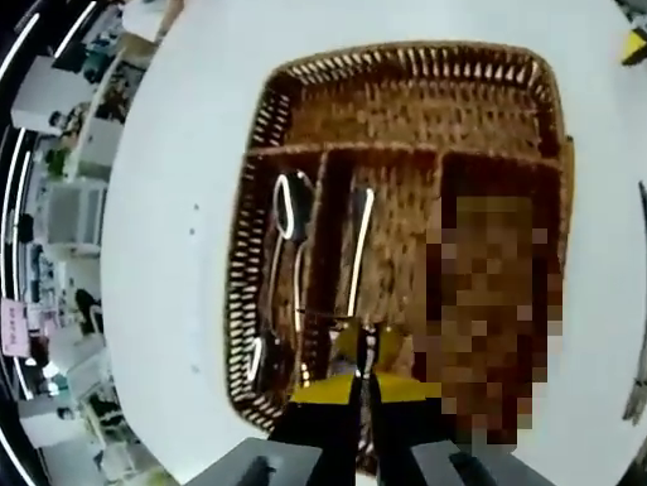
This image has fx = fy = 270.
| pixel 174,136 depth (from camera) | 39.7 centimeters. |
| pixel 481,277 depth (from camera) | 17.0 centimeters. |
| pixel 463,221 depth (from camera) | 17.9 centimeters. |
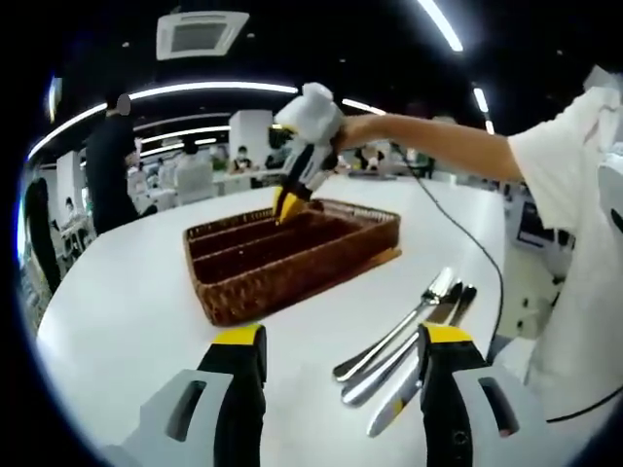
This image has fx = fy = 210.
| pixel 208,87 depth (from camera) | 251.7 centimeters. |
| pixel 209,334 depth (from camera) | 17.1 centimeters. |
| pixel 210,119 depth (from camera) | 365.4 centimeters. |
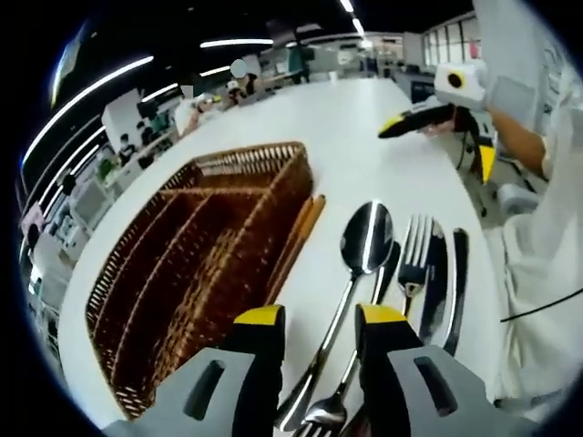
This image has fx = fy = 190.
| pixel 424,285 depth (from camera) | 12.7 centimeters. |
| pixel 281,134 depth (from camera) | 40.9 centimeters. |
| pixel 403,188 depth (from camera) | 20.9 centimeters. |
